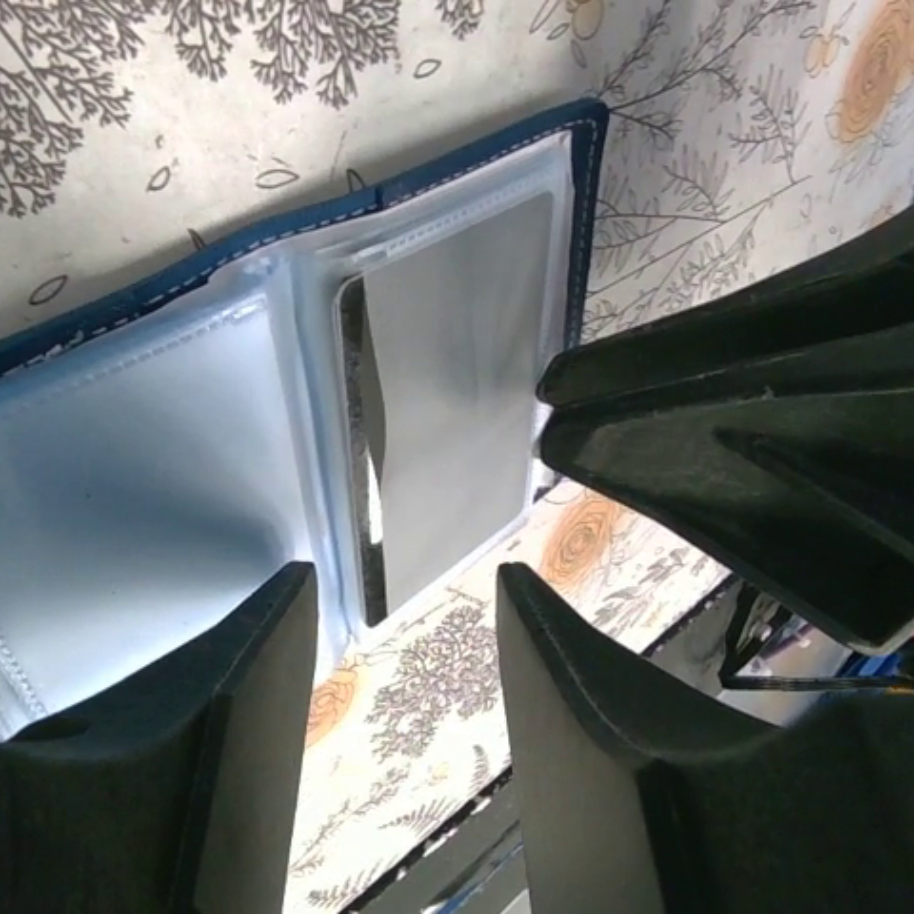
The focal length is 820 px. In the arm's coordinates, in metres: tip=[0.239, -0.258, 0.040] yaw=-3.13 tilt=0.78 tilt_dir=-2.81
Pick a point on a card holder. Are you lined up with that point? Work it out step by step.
Card holder: pixel (124, 478)
Where the gripper would land, going straight down: (337, 514)
Offset right in the image: about -0.038 m
Offset up in the image: about 0.028 m
Image right, in the arm's axes = (cos(yaw), sin(yaw)) = (cos(-3.13), sin(-3.13)) = (-1.000, -0.012)
Image up, in the arm's axes = (-sin(yaw), cos(yaw)) = (0.012, -1.000)
Move = offset right * image right + offset up * image up = -0.038 * (-1.000, -0.012) + 0.028 * (0.012, -1.000) = (0.038, -0.028) m
Target = tip + move = (0.239, -0.258) + (0.038, -0.028) = (0.277, -0.286) m
Length of the move = sqrt(0.038^2 + (-0.028)^2) = 0.047 m
Lined up (within 0.02 m)? 0.047 >= 0.02, so no
